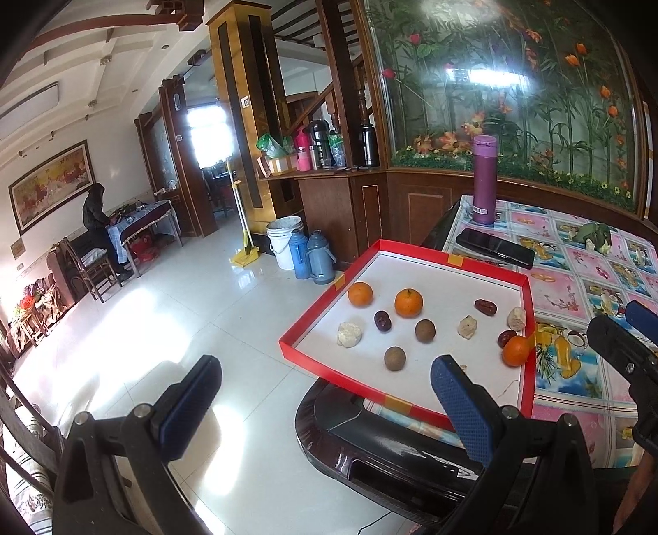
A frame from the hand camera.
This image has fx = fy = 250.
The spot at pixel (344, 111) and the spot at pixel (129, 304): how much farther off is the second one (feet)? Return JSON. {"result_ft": 2.5}
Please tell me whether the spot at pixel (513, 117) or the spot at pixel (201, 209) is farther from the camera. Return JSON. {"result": "spot at pixel (201, 209)"}
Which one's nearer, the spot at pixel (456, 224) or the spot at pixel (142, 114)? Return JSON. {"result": "spot at pixel (456, 224)"}
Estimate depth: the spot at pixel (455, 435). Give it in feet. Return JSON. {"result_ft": 0.6}
